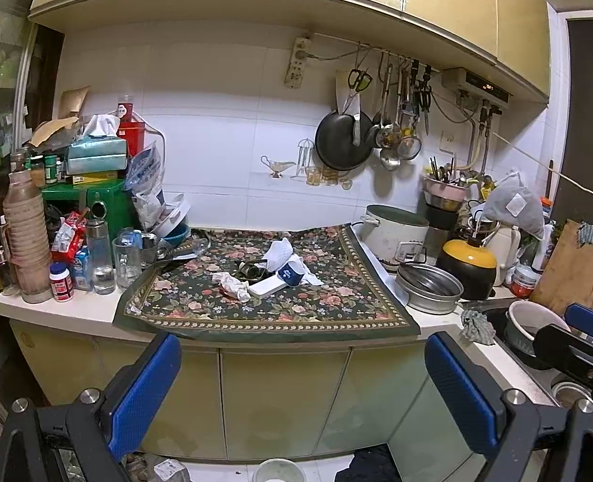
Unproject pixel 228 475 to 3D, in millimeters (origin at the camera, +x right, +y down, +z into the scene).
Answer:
(-272, 901, 844)

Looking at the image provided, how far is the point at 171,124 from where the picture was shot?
923mm

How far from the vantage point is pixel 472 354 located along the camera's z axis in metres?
0.635

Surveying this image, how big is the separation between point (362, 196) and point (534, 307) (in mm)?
810

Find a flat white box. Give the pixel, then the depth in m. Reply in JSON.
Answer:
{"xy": [267, 286], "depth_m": 0.778}

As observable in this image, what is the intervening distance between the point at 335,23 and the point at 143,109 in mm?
729

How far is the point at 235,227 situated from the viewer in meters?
1.110

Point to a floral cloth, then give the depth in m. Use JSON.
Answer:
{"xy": [302, 311], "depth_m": 0.718}

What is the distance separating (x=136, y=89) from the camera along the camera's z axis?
2.765ft

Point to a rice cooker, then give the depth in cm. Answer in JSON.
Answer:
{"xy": [393, 235], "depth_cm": 95.2}

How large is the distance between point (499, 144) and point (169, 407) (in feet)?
5.684

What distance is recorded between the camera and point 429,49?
800 mm

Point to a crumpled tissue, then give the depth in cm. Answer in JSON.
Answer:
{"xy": [233, 285], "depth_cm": 72.9}

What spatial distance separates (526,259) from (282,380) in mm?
1105

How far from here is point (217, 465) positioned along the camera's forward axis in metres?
0.878

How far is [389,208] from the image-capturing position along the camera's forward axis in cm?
112.4

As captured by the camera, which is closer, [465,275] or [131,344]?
[131,344]

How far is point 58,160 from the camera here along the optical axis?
25.92 inches

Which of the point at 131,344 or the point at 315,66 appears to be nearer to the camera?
the point at 131,344

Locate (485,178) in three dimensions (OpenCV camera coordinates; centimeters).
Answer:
(88.4, -30.0, 114.8)

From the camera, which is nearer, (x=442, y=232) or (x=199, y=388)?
(x=199, y=388)
